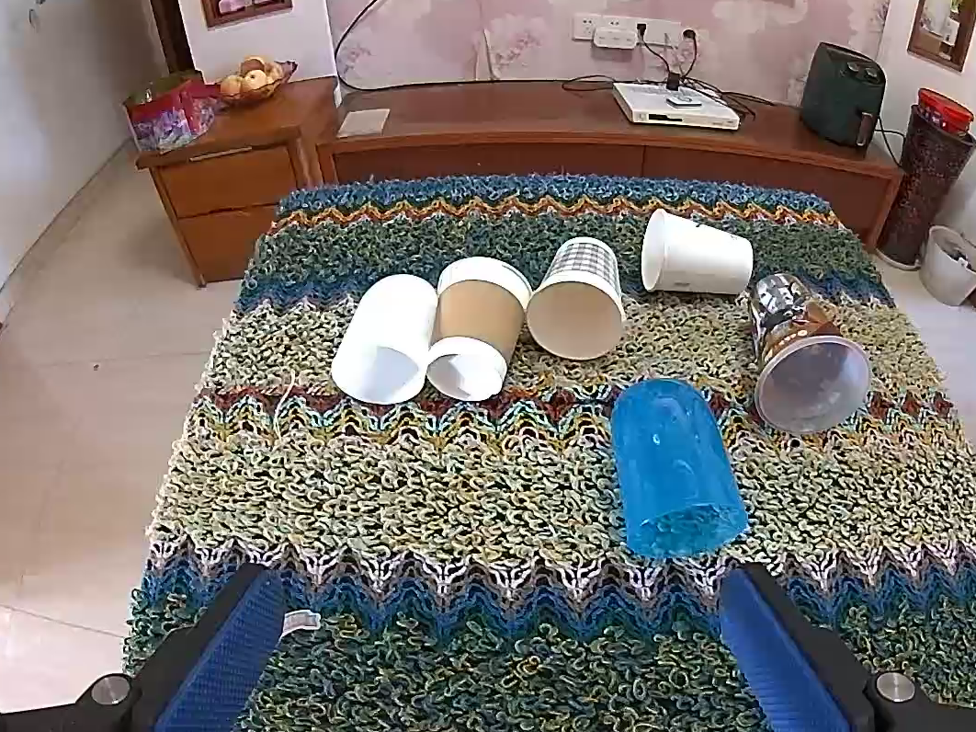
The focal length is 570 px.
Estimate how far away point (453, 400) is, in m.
0.407
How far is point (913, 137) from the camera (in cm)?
119.9
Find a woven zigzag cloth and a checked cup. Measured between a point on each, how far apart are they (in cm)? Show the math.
Woven zigzag cloth: at (458, 470), depth ≈ 37.5 cm
Checked cup: at (576, 299), depth ≈ 39.1 cm
Difference in the image plane ≈ 14.4 cm
Depth difference = 39.1 − 37.5 = 1.6 cm
Total distance = √(difference in the image plane² + depth difference²) = √(14.4² + 1.6²) = 14.5 cm
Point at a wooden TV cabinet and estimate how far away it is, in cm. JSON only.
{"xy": [585, 148], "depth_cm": 124.7}
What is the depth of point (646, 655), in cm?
29.6
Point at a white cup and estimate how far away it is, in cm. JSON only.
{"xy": [385, 339], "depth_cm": 38.2}
